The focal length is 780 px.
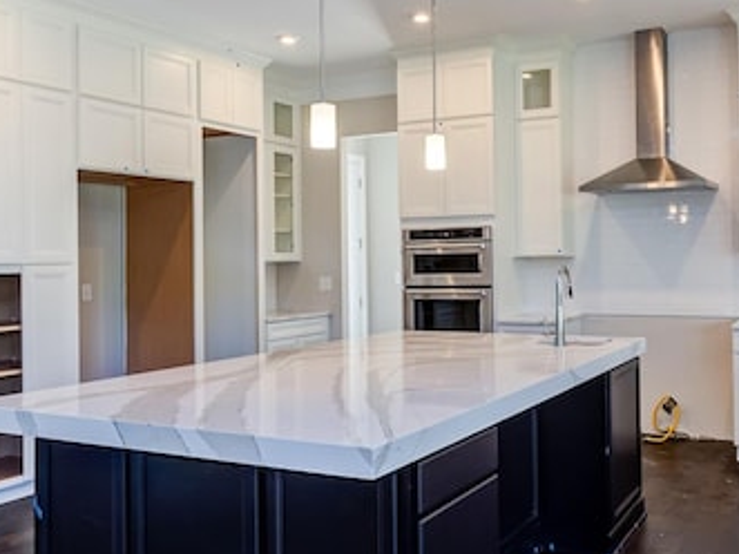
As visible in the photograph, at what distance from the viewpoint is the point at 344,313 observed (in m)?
6.86

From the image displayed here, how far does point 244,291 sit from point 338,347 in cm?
269

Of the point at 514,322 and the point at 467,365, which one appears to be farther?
the point at 514,322

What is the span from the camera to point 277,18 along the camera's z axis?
513cm

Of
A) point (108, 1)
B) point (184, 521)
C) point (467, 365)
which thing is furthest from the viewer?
point (108, 1)

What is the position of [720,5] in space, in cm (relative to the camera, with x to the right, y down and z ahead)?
(218, -169, 459)

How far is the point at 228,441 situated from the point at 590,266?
4.17m

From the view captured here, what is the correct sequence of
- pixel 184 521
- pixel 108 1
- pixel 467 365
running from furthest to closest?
pixel 108 1, pixel 467 365, pixel 184 521

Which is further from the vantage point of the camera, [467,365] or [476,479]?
[467,365]

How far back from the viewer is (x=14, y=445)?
4679mm

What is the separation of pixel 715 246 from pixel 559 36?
1.83 metres

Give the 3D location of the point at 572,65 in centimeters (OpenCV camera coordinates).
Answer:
(151, -156, 561)

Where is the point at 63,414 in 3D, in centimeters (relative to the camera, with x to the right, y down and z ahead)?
(-81, 37, 223)

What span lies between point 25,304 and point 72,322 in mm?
310

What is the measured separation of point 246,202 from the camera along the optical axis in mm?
6198

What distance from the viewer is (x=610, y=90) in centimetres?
548

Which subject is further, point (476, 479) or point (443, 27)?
point (443, 27)

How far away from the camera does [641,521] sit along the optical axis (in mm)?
3701

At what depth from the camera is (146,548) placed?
92.4 inches

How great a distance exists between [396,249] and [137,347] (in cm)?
260

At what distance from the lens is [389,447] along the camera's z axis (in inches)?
69.1

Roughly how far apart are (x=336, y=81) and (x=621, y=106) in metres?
2.52

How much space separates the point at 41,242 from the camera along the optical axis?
4618 mm
